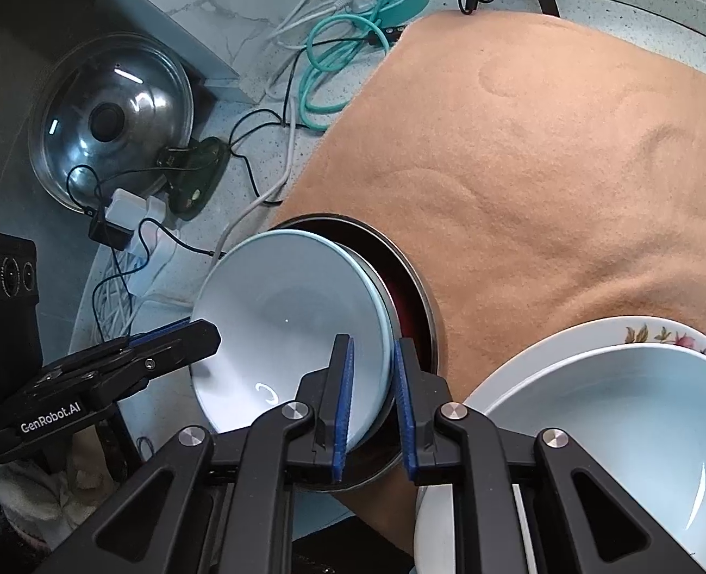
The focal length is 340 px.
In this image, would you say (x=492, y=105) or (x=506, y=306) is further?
(x=492, y=105)

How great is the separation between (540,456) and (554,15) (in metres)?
0.336

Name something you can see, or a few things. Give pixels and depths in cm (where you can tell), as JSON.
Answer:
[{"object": "tan mat", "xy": [559, 162], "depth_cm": 17.4}, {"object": "pale blue bowl", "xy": [287, 319], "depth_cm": 16.9}, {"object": "dark metal bowl", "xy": [407, 270]}, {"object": "white flowered plate", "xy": [662, 336]}, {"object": "glass pot lid", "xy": [108, 118]}]

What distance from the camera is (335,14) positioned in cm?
30.8

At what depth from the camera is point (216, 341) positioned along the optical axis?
15.7 cm

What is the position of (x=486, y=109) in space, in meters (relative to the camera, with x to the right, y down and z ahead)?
(0.098, -0.130, 0.207)

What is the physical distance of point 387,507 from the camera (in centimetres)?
18.8

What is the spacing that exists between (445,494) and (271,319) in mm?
124

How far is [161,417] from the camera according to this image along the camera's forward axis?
376mm

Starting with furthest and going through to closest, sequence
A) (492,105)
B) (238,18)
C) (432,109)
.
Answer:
(238,18) > (432,109) > (492,105)

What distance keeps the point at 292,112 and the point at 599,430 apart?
1.383 ft

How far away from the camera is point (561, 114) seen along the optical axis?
17.7 centimetres

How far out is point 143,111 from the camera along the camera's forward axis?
0.406 meters

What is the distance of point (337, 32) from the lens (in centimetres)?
38.1

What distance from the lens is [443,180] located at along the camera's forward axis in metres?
0.215

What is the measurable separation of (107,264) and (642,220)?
2.441 ft

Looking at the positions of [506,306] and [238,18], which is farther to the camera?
[238,18]

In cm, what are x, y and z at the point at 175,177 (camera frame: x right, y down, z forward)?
(-28.5, -16.7, 45.7)
